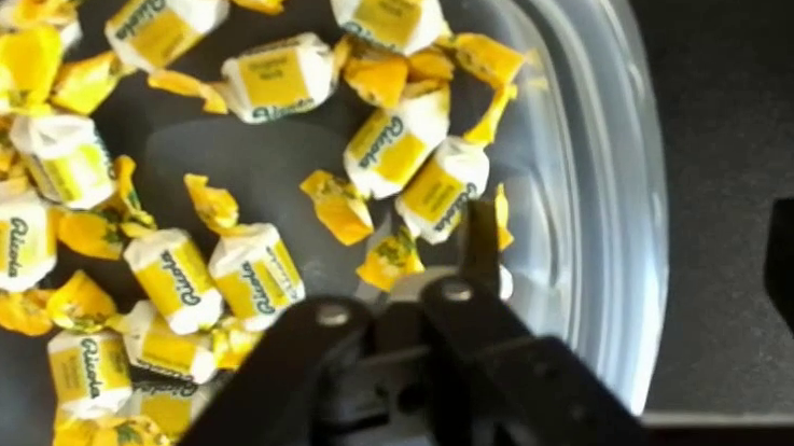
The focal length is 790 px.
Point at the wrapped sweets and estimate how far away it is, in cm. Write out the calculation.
Location: (213, 207)
Endpoints: (210, 260), (273, 228)
Apparent size = √((273 − 210)² + (260 − 228)²) = 71 px
Physical size ≈ 1.6 cm
Distance = focal length × physical size ÷ apparent size = 790 × 1.6 ÷ 71 = 17.8 cm
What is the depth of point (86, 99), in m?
0.170
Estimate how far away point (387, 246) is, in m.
0.194
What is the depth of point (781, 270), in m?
0.161
